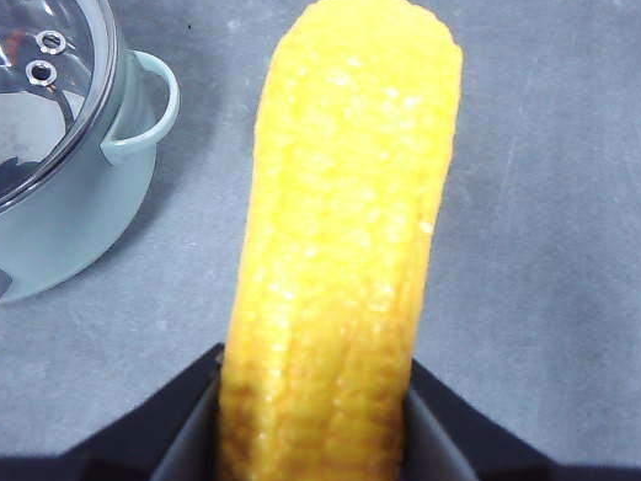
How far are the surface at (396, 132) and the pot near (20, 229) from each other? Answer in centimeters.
28.3

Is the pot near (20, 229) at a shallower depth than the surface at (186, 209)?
Yes

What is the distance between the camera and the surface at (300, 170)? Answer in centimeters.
9.6

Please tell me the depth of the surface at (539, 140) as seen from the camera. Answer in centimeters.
50.7

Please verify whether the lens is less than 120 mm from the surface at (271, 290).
Yes

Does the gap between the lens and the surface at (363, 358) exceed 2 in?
Yes

